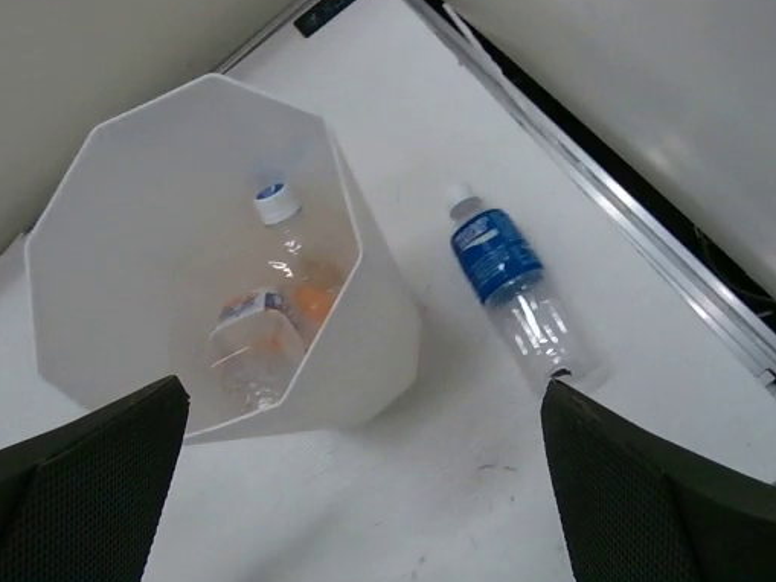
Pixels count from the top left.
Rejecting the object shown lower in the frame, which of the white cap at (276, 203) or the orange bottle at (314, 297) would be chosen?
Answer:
the white cap
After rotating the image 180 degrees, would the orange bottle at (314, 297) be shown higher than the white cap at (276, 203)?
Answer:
yes
